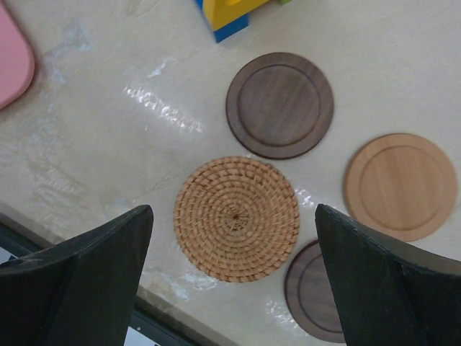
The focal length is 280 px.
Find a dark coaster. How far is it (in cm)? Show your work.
Pixel: (279, 104)
Endpoints: (226, 105), (333, 105)
Span in pixels = 333 - 226 = 107 px
True span ≈ 8.9 cm
Distance from the camera = focal length · true span / span in pixels = 280 · 8.9 / 107 = 23.3 cm
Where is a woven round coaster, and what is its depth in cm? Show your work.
Pixel: (238, 212)
Endpoints: (176, 204), (297, 235)
Span in pixels = √((297 - 176)² + (235 - 204)²) = 125 px
True span ≈ 10.7 cm
Distance from the camera = focal length · true span / span in pixels = 280 · 10.7 / 125 = 24.0 cm
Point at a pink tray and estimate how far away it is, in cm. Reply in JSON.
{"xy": [16, 57], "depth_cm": 25.2}
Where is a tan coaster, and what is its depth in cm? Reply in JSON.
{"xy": [400, 187], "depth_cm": 23.4}
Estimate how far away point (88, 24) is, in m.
0.252
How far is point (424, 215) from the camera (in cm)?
23.4
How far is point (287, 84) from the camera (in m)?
0.237
